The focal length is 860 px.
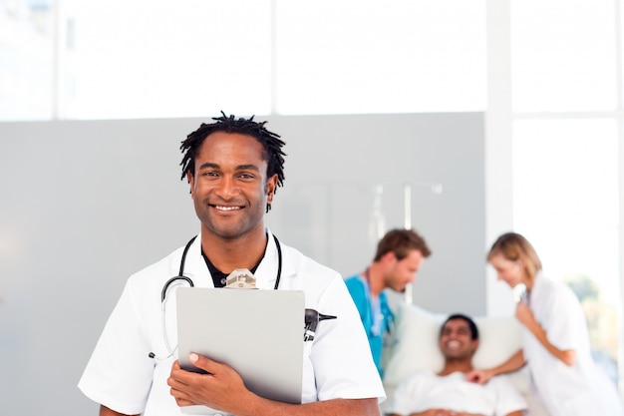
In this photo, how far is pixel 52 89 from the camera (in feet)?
16.6

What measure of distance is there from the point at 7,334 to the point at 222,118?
374 cm

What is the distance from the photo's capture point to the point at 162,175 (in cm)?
482

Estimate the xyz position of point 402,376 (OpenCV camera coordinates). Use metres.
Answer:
(0.39, 0.74, 3.78)

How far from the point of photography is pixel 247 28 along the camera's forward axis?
16.1ft

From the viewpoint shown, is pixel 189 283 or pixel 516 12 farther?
pixel 516 12

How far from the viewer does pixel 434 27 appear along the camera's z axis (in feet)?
15.6

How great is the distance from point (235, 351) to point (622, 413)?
265 cm

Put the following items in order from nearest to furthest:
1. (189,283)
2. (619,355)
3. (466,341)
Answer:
(189,283) → (466,341) → (619,355)

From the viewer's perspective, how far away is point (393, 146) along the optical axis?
4668 millimetres

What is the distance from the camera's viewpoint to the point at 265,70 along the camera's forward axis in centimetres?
490

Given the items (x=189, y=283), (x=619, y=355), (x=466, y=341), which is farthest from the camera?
(x=619, y=355)

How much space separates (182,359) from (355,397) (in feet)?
0.96

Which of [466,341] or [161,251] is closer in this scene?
[466,341]

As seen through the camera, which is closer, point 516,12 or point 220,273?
point 220,273

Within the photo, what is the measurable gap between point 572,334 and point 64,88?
3.25 metres

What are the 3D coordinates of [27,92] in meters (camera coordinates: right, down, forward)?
(-1.68, -0.68, 5.08)

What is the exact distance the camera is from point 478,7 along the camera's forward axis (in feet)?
15.5

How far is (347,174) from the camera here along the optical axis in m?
4.67

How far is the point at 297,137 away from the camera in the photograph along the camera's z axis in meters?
4.73

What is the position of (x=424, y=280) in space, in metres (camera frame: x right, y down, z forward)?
(0.59, 0.39, 4.57)

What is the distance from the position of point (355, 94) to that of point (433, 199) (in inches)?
30.1

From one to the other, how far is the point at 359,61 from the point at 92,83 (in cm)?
156
